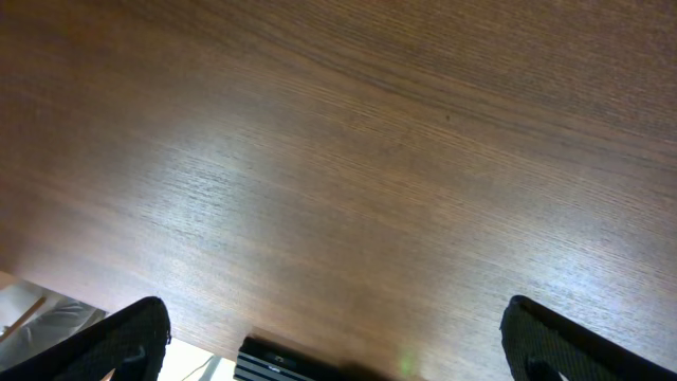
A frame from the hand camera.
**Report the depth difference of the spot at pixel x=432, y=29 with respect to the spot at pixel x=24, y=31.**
-0.068 m

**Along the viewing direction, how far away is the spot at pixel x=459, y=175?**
0.262 m

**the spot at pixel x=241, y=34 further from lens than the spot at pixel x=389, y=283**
no

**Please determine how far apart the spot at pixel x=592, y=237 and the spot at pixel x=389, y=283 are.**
0.168 m

